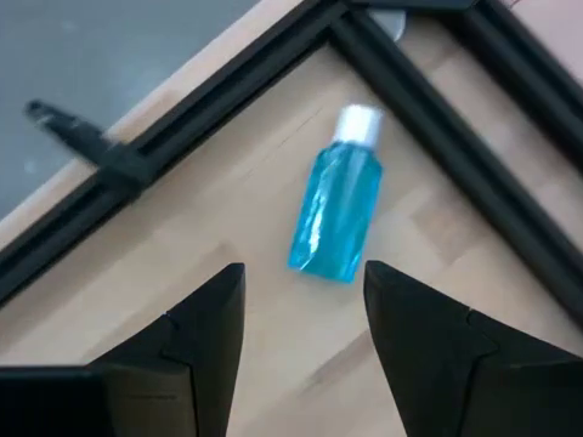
Starting at the white cap @ (358,120) in the picture, would you move down or up to reach the blue bottle?
Answer: Down.
Determine whether the white cap @ (358,120) must be displaced right or left in the image frame to align with the gripper.
Answer: Left.
Tell me: which way should the gripper move sideways to avoid the blue bottle, left or right?
Answer: Left.
